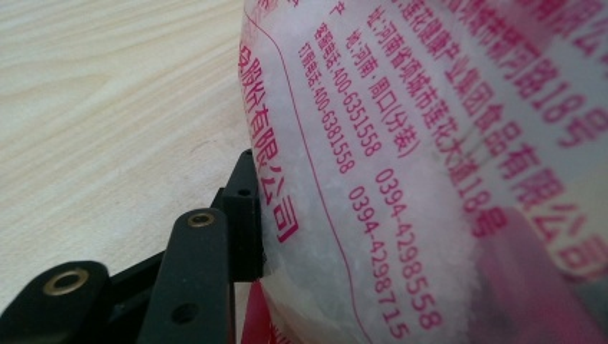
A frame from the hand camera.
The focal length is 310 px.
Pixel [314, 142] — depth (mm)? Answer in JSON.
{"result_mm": 67}
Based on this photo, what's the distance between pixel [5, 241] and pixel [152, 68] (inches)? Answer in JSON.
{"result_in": 3.6}
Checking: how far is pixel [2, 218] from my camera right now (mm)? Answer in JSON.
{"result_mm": 106}
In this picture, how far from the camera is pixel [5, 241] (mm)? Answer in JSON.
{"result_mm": 102}
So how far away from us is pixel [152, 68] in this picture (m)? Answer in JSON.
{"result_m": 0.152}
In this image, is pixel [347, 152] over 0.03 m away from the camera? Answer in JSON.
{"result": true}
